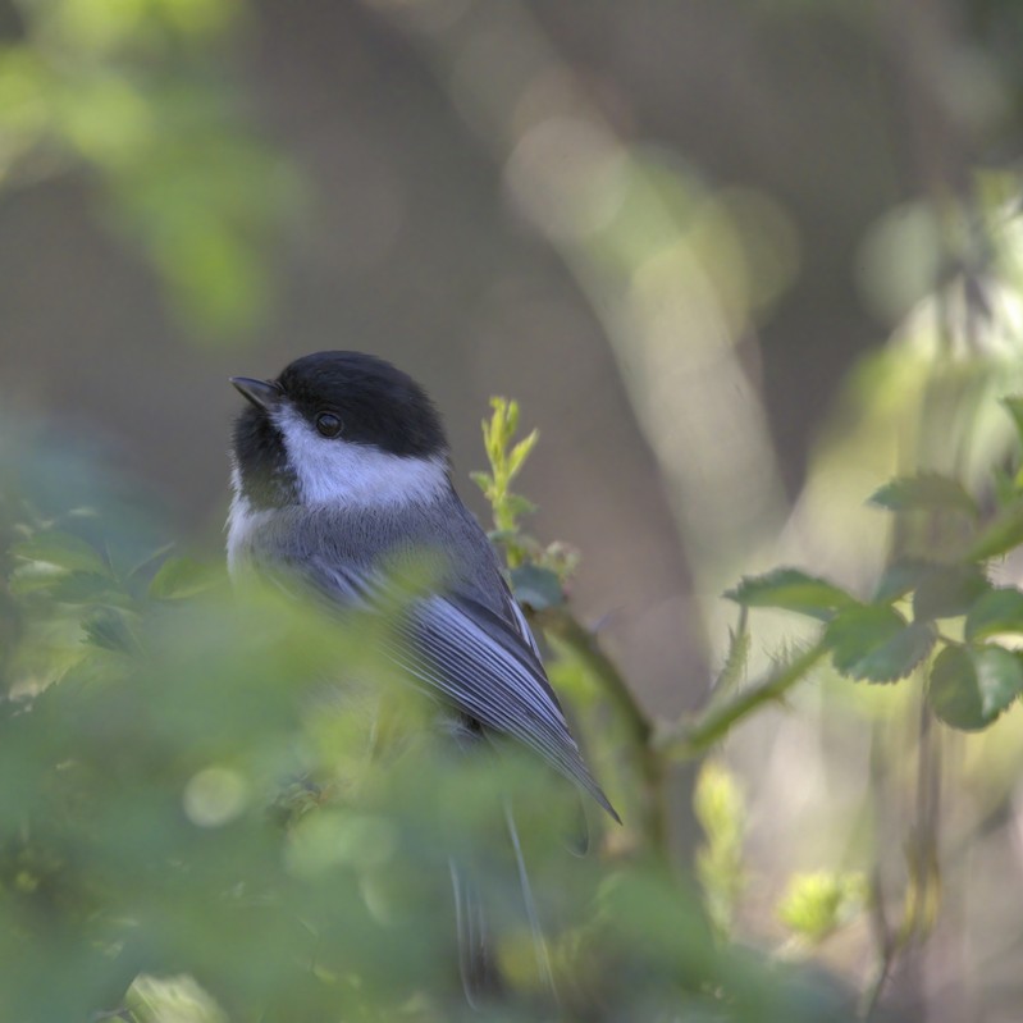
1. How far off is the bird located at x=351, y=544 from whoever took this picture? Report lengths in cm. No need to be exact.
32 cm
